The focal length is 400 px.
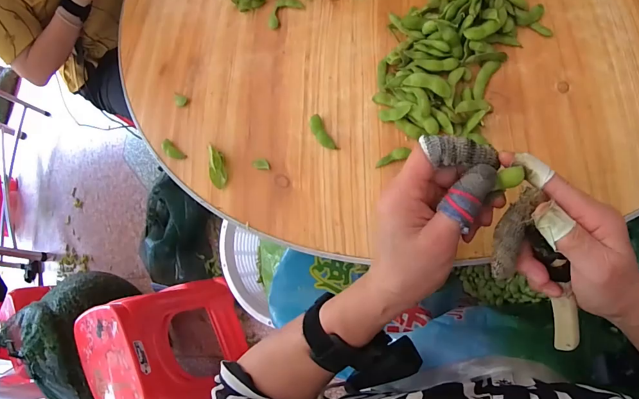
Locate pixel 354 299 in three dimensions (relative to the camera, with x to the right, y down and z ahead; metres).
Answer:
(0.023, 0.075, 0.292)

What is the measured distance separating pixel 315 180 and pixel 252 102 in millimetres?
125

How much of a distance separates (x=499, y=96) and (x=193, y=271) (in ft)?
3.678

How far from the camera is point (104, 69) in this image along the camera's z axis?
79.9cm

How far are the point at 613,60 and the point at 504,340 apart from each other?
11.84 inches

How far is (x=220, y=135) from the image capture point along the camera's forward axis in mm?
450

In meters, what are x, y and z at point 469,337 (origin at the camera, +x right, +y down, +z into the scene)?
(0.128, 0.130, 0.325)

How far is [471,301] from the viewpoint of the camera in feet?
1.598

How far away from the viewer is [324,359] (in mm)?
303

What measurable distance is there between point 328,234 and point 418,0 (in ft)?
0.876

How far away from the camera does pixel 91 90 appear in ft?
2.664

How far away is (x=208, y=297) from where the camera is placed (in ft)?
3.629

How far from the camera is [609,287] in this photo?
19.8 cm

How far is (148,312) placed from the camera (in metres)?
0.889

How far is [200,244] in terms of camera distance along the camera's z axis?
126.4cm

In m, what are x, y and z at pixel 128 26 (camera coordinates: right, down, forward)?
(-0.354, -0.274, 0.583)
